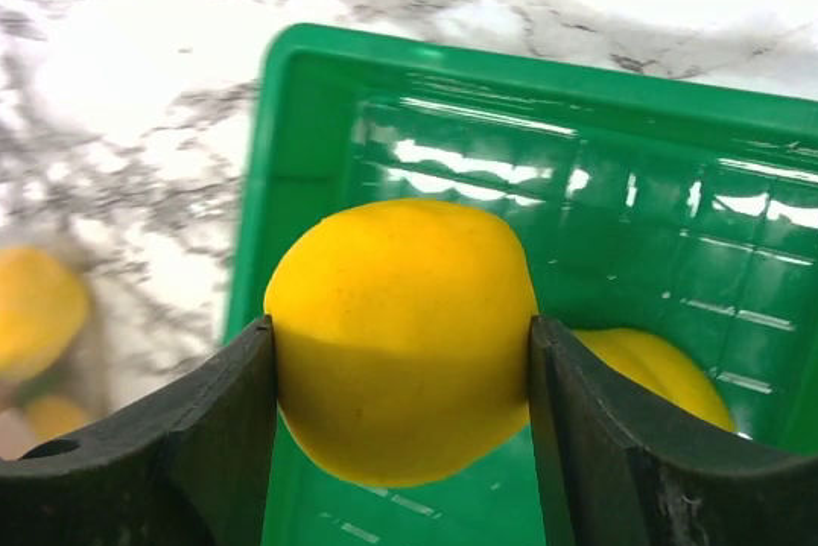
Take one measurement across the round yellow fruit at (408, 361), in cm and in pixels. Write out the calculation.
True span: about 6.5 cm
Edge pixels: (383, 201), (428, 480)
Span in pixels = sqrt((428 - 383)^2 + (480 - 201)^2) = 283 px
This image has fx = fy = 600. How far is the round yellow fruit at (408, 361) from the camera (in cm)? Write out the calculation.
Depth = focal length * true span / span in pixels = 600 * 6.5 / 283 = 13.8 cm
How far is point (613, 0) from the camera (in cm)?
25.1
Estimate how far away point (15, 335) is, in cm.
31.4
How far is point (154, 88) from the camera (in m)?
0.339
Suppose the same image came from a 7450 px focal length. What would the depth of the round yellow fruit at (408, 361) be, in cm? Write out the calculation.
Depth = focal length * true span / span in pixels = 7450 * 6.5 / 283 = 171.1 cm
